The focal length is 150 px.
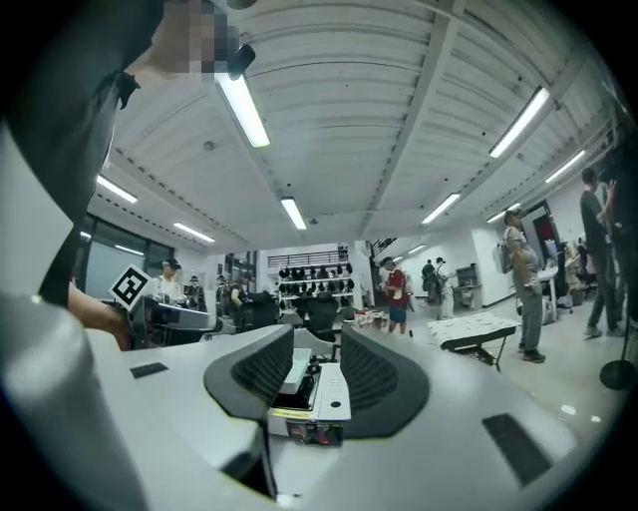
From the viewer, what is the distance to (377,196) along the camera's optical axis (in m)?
2.759

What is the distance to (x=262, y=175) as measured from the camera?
1849 mm

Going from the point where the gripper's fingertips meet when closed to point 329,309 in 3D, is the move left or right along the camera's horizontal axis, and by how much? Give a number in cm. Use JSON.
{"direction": "right", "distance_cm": 16.4}

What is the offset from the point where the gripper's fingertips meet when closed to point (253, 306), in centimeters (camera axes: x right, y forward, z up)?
(-96.5, 196.3, -71.4)

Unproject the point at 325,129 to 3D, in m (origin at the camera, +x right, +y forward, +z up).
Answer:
(0.077, 1.480, 1.501)

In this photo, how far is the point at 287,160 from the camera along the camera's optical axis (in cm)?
190.8

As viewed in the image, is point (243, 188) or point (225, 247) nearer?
point (243, 188)

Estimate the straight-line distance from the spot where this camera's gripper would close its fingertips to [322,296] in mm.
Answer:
2319

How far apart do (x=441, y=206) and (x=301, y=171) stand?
8.947ft

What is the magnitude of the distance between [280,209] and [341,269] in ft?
6.978

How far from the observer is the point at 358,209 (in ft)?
11.042

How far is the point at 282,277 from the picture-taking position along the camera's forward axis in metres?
3.908

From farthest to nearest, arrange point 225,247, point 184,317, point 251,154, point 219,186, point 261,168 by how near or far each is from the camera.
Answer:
point 225,247, point 219,186, point 261,168, point 251,154, point 184,317

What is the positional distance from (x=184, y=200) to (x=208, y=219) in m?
0.809

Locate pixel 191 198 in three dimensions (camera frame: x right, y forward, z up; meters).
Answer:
(-2.460, 2.292, 1.108)

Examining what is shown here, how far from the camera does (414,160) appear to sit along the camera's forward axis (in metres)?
1.876

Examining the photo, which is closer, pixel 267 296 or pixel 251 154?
pixel 251 154

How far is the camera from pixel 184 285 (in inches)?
132.75

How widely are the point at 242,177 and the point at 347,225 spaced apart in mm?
2936

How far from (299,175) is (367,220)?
7.143 ft

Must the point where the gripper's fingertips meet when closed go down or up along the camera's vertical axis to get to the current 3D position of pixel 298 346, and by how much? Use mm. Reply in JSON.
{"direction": "down", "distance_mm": 733}

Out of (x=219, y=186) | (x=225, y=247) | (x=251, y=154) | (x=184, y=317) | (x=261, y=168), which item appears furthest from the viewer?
(x=225, y=247)

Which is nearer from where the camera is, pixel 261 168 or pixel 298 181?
pixel 261 168

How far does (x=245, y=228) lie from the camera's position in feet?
12.443

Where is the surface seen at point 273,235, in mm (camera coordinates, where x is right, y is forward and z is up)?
(-1370, 4405, 612)

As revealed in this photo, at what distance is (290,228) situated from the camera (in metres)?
4.048

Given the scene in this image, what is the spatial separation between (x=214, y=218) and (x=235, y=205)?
0.849 metres
